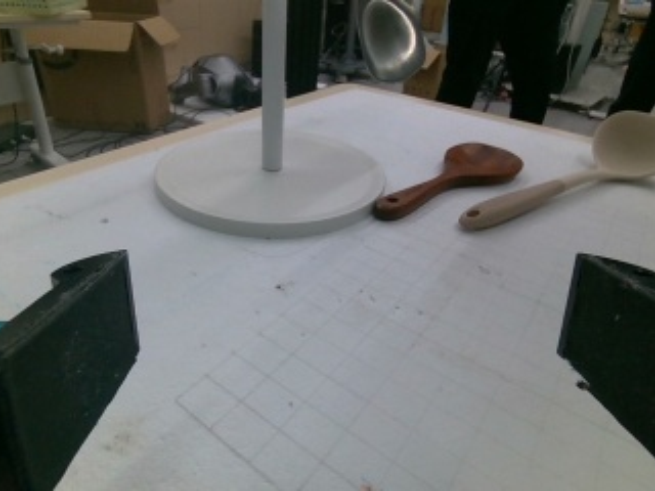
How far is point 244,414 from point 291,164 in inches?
10.51

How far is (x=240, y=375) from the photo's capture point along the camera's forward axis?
221 mm

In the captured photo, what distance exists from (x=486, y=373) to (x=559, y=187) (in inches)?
9.87

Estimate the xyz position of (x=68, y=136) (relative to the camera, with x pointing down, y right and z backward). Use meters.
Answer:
(-0.536, -1.266, -2.092)

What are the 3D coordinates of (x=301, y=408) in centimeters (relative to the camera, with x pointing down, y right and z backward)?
(7.6, -1.2, -20.8)

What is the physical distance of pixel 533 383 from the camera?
23.5 cm

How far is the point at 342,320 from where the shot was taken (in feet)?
0.860

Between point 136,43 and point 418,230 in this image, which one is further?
point 136,43

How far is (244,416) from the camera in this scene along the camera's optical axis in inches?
7.94

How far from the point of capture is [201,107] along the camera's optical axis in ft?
8.206

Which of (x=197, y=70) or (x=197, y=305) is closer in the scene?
(x=197, y=305)

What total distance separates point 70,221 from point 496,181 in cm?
37.9

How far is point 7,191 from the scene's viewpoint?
35.6 cm

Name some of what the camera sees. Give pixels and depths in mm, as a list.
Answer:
- pale spoon [637,146]: 487 mm
- dark wooden rice paddle [453,176]: 420 mm

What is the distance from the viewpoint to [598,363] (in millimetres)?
85

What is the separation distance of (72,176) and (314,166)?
220 mm

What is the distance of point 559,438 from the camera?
20.9cm

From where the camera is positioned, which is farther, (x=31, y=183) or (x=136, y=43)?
(x=136, y=43)
